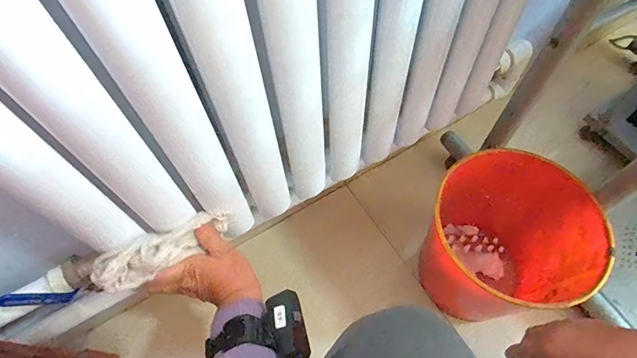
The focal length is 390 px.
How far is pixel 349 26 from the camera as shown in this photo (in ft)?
1.18

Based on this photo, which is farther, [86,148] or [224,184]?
[224,184]

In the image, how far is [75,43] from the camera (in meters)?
0.25

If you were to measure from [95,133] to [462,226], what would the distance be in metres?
0.67

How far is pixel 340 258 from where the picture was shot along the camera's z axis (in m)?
0.79

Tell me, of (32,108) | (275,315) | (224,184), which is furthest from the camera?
(224,184)

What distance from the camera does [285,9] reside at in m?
0.31

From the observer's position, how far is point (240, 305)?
44.1cm

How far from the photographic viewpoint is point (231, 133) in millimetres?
392

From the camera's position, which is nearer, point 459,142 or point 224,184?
point 224,184

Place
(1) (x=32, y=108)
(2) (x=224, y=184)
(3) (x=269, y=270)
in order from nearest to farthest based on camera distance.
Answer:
(1) (x=32, y=108) → (2) (x=224, y=184) → (3) (x=269, y=270)

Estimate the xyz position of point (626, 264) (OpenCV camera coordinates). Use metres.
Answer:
(0.563, 0.156, 0.709)

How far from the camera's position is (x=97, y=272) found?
0.41m

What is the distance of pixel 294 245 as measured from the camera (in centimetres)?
79.7

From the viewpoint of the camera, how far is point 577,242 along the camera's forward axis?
1.954ft

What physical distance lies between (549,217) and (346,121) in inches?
15.89

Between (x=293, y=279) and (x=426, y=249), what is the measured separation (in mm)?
271

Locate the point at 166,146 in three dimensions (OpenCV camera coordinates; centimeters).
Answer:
(-14.1, -3.0, 36.1)

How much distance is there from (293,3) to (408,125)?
31.3 centimetres

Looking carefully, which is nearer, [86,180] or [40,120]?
[40,120]

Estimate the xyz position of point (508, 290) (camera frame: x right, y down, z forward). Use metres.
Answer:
(0.348, 0.204, 0.710)

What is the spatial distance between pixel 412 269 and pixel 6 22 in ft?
2.32

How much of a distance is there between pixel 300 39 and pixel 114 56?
15.2cm
